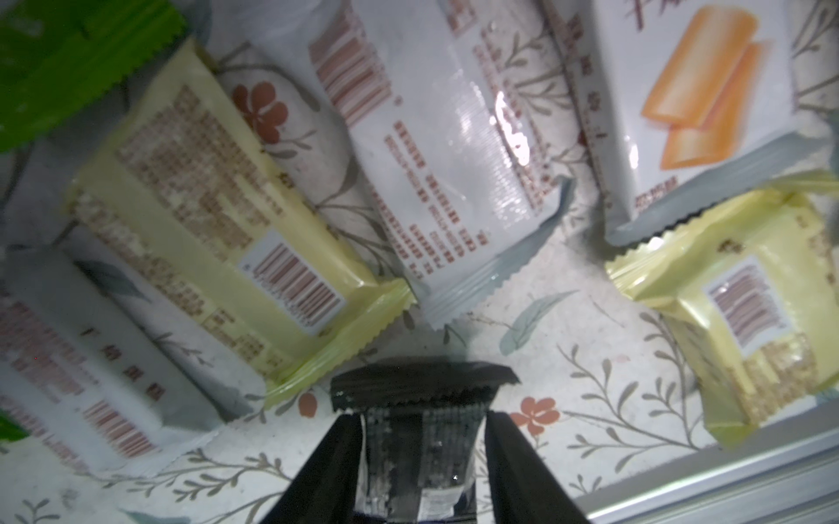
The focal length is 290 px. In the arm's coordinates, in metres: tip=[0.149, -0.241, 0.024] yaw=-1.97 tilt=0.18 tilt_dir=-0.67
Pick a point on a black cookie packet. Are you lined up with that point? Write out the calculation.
Black cookie packet: at (422, 453)
Where the gripper would land: (419, 428)
Offset right in the image ≈ -0.001 m
Offset up in the image ≈ -0.001 m
Image right, in the arm's axes = (cos(yaw), sin(yaw)) = (cos(-1.97), sin(-1.97)) = (-0.389, -0.921)
Image up, in the arm's axes = (-sin(yaw), cos(yaw)) = (0.921, -0.389)
Move = offset right × image right + offset up × image up = -0.001 × (-0.389, -0.921) + (-0.001) × (0.921, -0.389) = (-0.001, 0.001) m
Goal = tip + move = (0.149, -0.241) + (-0.001, 0.001) = (0.148, -0.240) m
Distance to move = √((-0.001)² + 0.001²) = 0.001 m
Lined up (within 0.02 m)? 0.001 < 0.02, so yes
